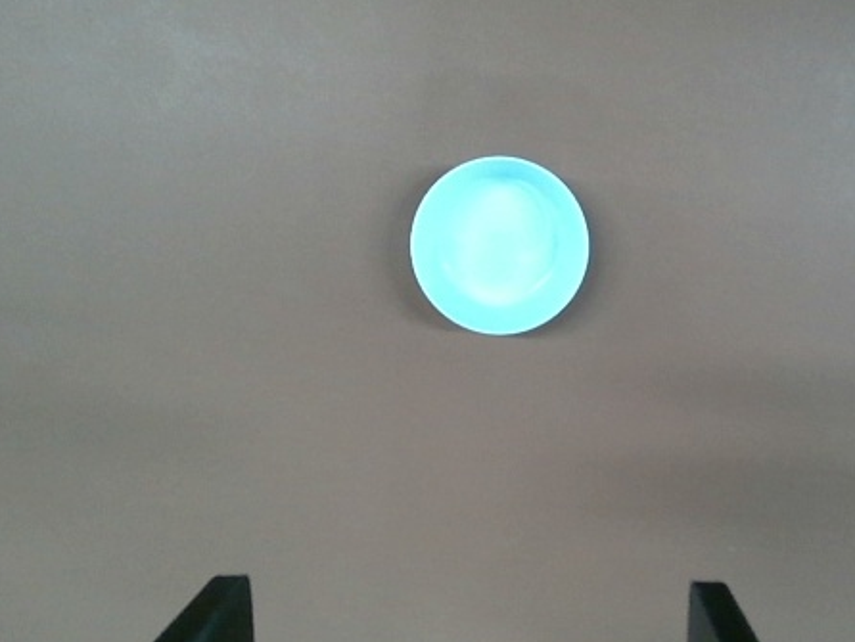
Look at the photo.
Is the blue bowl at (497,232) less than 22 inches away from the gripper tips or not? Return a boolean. True
